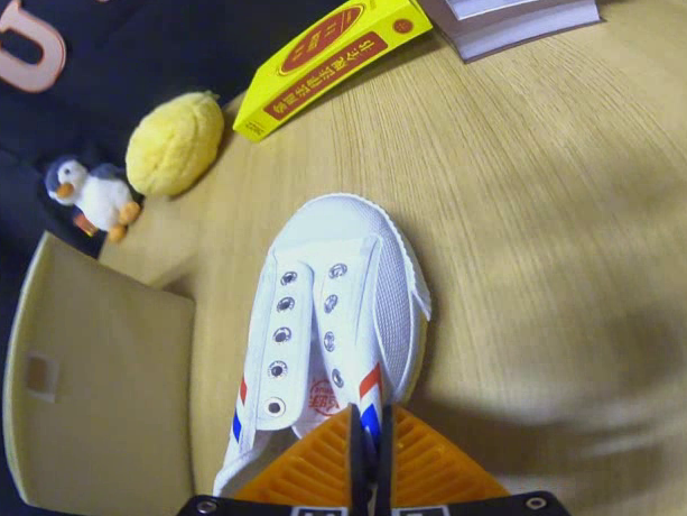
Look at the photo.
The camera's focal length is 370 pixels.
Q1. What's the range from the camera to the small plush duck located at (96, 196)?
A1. around 0.572 m

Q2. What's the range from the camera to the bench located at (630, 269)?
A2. around 0.131 m

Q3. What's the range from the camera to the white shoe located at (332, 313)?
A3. around 0.163 m

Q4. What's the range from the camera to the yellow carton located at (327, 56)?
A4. around 0.317 m

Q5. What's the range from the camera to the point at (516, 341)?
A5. around 0.154 m

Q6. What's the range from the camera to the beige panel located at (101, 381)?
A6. around 0.223 m

